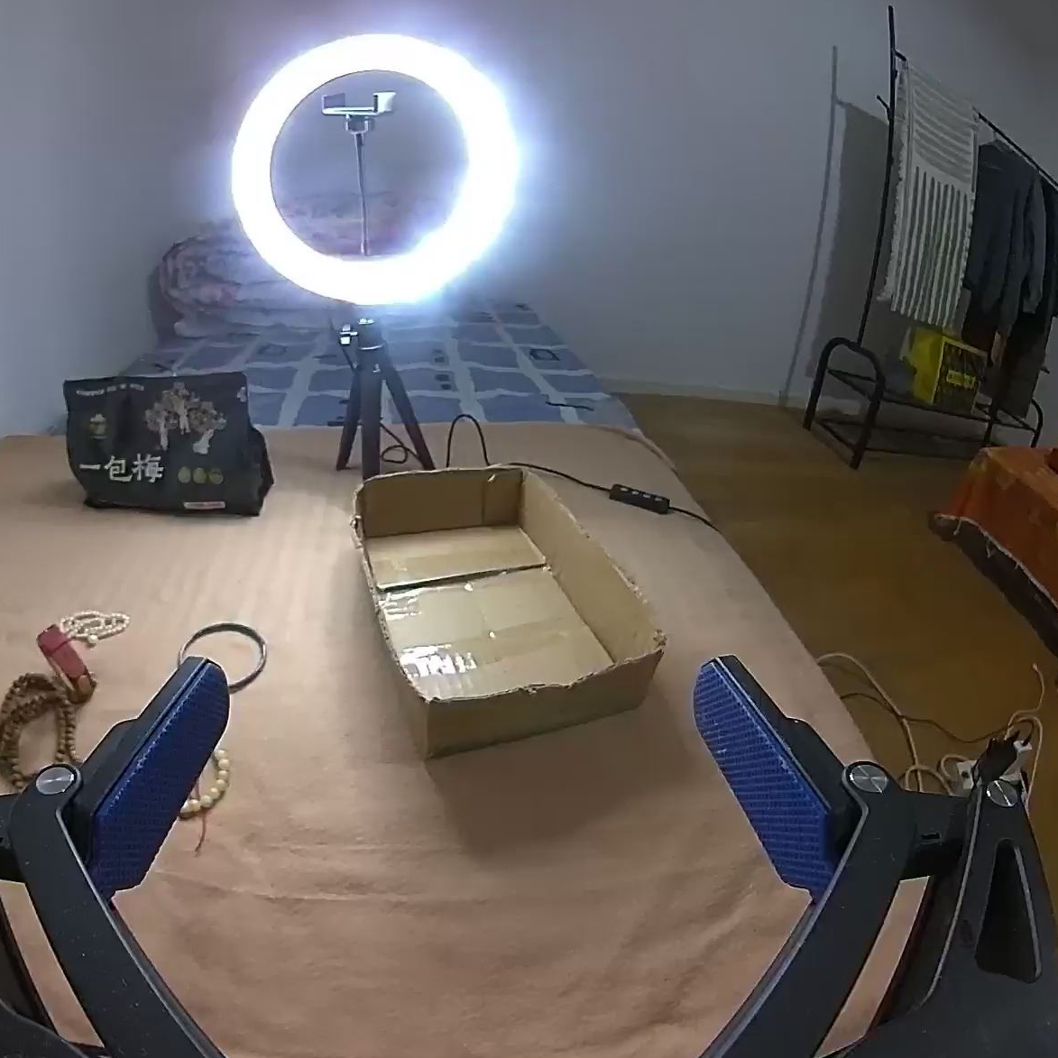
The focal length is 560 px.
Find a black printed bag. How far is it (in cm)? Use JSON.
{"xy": [154, 443], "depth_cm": 52.5}
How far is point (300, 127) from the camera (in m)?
0.420
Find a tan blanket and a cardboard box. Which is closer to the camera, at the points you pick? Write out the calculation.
Tan blanket: pixel (570, 899), depth ≈ 24.4 cm
Cardboard box: pixel (515, 630), depth ≈ 42.5 cm
Compare the depths: 24.4 < 42.5
Answer: tan blanket
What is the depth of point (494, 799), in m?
0.302
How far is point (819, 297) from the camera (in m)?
1.777
